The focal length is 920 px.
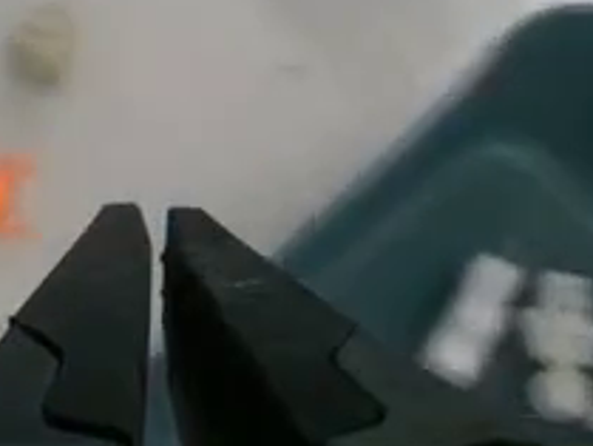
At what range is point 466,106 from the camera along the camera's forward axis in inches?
9.24

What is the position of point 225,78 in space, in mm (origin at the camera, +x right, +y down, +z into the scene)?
(-20, -41, 261)

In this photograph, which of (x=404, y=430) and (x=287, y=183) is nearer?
(x=404, y=430)

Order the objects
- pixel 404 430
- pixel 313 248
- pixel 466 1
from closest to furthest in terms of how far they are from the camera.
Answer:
1. pixel 404 430
2. pixel 313 248
3. pixel 466 1

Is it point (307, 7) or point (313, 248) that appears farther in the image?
point (307, 7)

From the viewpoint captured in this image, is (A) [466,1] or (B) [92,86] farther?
(A) [466,1]

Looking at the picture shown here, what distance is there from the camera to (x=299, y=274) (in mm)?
239

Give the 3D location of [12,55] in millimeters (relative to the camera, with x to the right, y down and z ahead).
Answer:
(-80, -47, 251)

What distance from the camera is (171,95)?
0.257 meters

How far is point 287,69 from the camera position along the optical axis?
265 millimetres

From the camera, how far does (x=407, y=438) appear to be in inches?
2.52

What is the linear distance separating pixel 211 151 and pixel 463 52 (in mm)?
79

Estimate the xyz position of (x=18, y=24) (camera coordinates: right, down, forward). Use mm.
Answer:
(-80, -57, 254)

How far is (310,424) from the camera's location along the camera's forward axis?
66 mm

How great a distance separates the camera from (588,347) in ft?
0.806

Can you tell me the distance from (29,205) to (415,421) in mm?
192

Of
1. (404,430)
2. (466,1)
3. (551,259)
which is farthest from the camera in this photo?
(466,1)

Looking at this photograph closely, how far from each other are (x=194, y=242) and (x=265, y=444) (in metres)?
0.027

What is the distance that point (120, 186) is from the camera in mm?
247

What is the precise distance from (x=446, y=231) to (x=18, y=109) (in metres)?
0.119

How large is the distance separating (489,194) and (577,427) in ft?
0.193

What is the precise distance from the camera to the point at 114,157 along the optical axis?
0.817 feet
